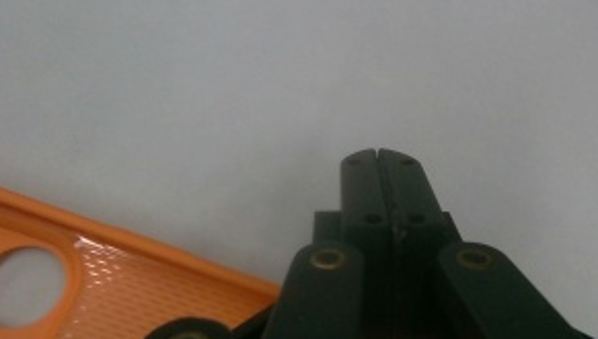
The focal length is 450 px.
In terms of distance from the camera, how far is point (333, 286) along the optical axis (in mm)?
61

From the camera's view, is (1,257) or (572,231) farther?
(572,231)

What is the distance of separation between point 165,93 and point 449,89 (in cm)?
8.9

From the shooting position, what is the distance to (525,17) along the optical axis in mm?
164

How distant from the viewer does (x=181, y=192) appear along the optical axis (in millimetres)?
118

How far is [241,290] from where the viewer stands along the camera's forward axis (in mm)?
96

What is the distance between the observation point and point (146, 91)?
12.7 centimetres

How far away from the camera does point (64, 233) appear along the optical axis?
0.105 metres

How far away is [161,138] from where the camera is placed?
0.122 m

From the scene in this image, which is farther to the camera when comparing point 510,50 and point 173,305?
point 510,50

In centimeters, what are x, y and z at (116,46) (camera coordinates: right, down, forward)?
(-5.2, -3.5, 13.0)

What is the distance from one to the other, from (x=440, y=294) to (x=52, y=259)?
0.087m

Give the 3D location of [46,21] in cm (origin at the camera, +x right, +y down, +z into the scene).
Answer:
(-7.1, -4.2, 13.0)

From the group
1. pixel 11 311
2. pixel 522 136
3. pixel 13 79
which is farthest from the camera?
pixel 522 136

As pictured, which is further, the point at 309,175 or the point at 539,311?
the point at 309,175

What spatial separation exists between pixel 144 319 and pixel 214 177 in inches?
1.50

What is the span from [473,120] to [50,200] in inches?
4.83

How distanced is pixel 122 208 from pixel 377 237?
0.070 metres

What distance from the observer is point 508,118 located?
145 mm

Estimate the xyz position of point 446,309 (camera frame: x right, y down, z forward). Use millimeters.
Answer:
(22, 20, 64)

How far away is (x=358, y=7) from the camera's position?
0.497ft

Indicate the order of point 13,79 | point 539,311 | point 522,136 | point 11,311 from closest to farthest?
1. point 539,311
2. point 11,311
3. point 13,79
4. point 522,136
